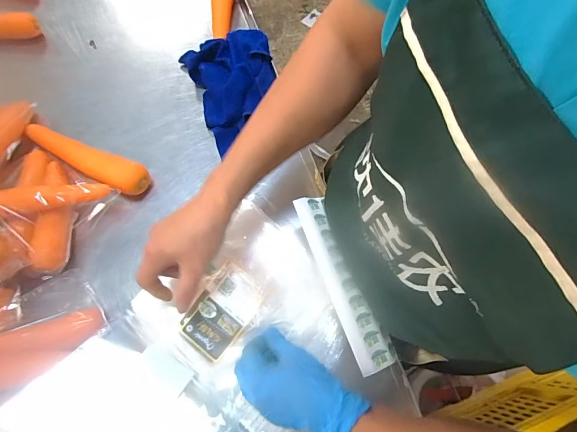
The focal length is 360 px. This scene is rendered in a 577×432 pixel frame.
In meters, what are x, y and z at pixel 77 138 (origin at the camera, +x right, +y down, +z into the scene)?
(-0.313, -0.115, 0.543)

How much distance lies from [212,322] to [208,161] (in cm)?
23.0

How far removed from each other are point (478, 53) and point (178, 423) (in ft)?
1.37

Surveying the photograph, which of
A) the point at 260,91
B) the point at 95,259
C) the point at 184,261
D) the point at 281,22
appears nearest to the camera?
the point at 184,261

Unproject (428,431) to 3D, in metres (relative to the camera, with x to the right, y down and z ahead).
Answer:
(0.119, 0.183, 0.307)

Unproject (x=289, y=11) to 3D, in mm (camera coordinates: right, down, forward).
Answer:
(6, -937, 1665)

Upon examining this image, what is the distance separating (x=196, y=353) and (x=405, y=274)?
26.5 cm

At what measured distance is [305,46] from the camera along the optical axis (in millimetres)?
341

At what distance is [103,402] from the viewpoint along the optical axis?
0.38m

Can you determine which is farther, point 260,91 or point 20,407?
point 260,91

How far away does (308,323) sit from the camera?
17.47 inches

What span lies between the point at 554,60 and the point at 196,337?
0.42 m

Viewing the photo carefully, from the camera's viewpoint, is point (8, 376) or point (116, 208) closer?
point (8, 376)

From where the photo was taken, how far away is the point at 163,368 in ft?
1.32

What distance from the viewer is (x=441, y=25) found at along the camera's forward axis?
0.665 ft

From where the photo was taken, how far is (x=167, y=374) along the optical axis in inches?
15.79

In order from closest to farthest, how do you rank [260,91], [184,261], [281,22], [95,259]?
[184,261] → [95,259] → [260,91] → [281,22]

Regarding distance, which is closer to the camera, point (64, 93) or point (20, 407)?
point (20, 407)

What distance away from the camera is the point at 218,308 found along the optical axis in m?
0.45

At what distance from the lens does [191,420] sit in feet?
1.26

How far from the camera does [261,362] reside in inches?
14.96

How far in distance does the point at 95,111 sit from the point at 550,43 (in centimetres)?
57.6

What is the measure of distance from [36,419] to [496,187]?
0.46 meters
